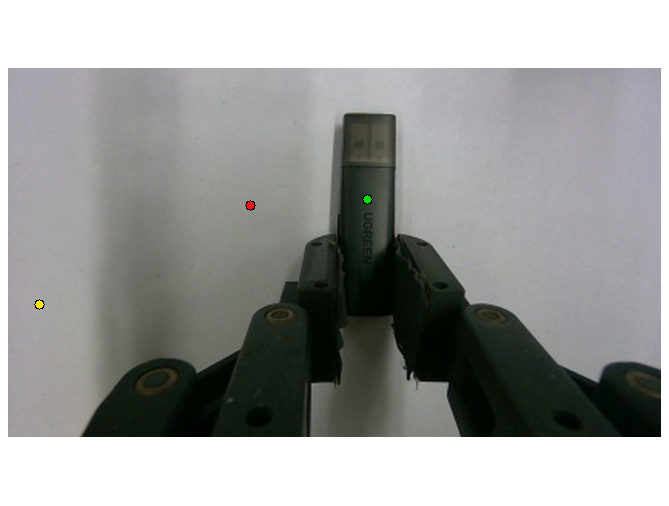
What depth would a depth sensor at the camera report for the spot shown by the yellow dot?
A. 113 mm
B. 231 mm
A
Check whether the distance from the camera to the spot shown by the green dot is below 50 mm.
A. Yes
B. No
B
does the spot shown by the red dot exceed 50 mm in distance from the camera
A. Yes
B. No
A
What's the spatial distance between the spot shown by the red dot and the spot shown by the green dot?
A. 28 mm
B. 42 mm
B
